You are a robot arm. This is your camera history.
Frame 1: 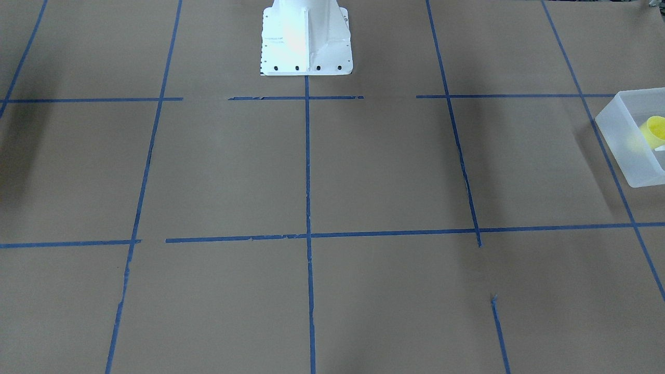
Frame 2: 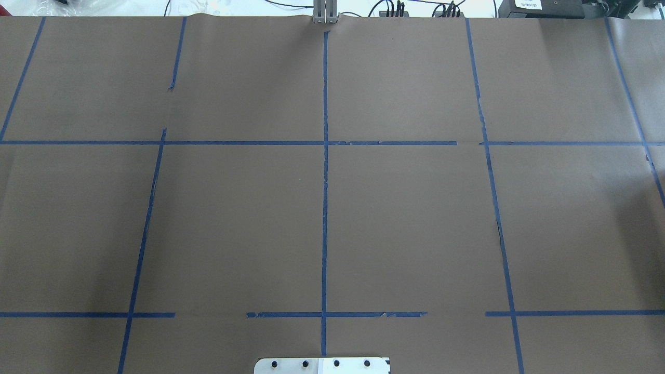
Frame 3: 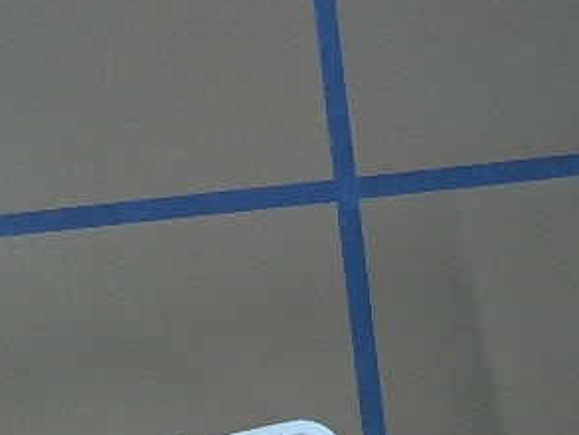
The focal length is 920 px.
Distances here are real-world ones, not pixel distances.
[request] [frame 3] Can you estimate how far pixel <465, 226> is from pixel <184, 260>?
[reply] 12.5 cm
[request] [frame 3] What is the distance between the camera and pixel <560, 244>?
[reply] 40.8 cm
